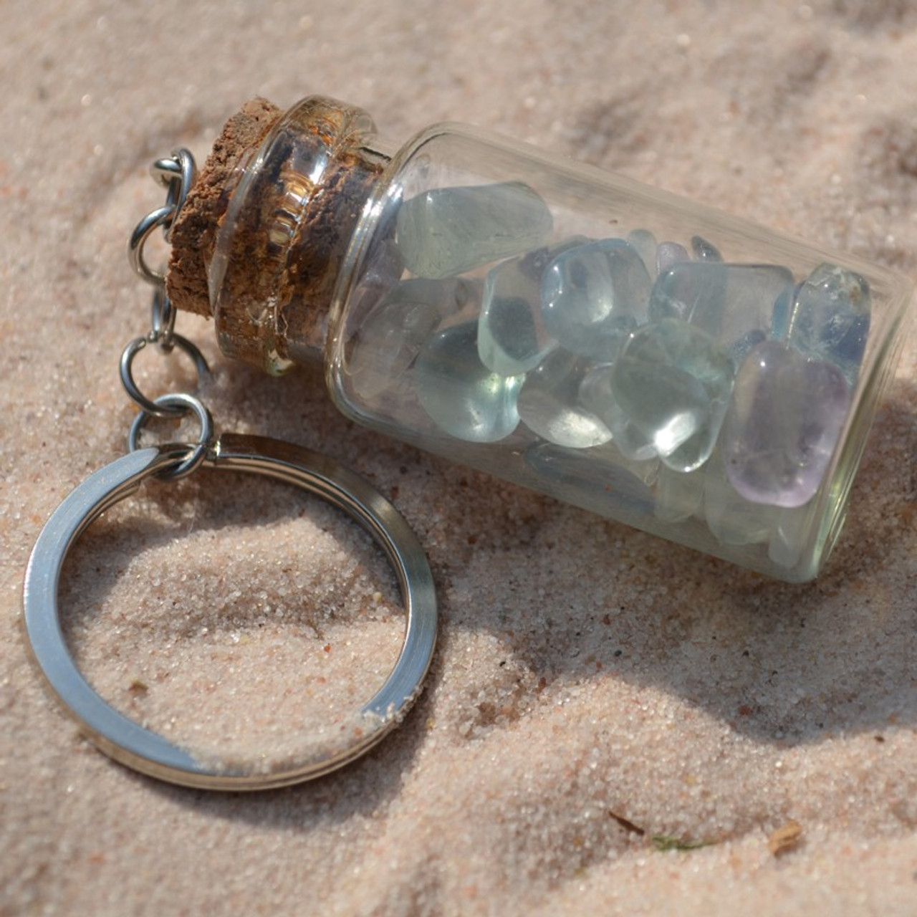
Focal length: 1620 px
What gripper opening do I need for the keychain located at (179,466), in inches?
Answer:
1.0 in
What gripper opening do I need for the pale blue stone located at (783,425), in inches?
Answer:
0.3 in
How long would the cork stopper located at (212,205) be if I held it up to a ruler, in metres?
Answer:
0.015 m
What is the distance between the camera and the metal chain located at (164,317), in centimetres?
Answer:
12.1 cm
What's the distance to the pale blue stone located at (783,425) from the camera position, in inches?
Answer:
4.1 in
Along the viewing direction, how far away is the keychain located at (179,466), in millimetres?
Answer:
117 mm
